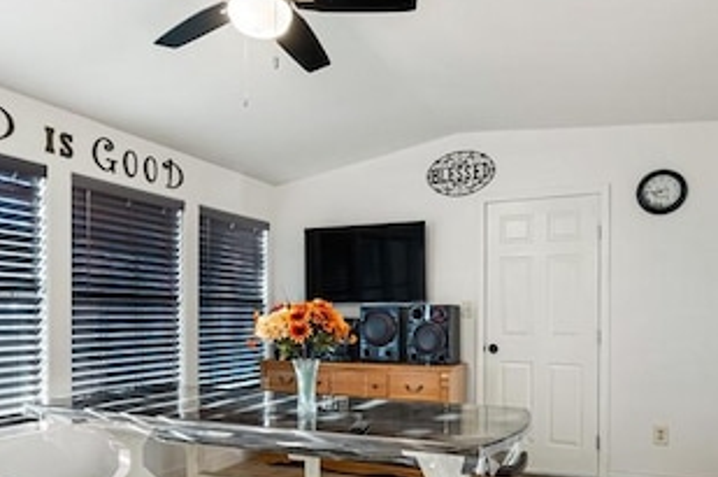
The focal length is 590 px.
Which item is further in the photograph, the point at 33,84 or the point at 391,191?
the point at 391,191

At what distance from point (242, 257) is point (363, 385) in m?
1.47

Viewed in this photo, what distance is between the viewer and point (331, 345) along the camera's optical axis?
8.75 feet

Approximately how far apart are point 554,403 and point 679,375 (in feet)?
2.80

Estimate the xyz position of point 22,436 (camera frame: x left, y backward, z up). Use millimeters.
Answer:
(1756, -2983, -1042)

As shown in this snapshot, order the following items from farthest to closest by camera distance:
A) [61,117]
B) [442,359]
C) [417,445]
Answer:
[442,359] > [61,117] > [417,445]

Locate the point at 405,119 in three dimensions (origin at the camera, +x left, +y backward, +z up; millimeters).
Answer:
(-331, -4215, 797)

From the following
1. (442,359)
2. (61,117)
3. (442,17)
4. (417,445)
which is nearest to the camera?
(417,445)

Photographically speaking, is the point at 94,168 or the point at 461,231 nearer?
the point at 94,168

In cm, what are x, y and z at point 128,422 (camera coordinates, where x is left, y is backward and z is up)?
(99, -246, -80)

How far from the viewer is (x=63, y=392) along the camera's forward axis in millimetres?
3222

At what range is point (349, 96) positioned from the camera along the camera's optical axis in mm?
3746

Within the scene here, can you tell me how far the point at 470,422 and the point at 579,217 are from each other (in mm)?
2380

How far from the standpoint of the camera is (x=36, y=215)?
127 inches

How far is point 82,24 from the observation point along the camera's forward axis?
269 centimetres

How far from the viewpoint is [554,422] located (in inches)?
163

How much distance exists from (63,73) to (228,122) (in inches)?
40.8

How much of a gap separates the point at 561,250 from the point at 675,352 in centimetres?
104

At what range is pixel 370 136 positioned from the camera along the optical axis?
445 centimetres

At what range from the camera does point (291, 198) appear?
5174 millimetres

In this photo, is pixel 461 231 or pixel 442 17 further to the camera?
pixel 461 231

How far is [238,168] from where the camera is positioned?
474cm

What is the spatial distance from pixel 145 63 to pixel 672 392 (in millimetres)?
3796
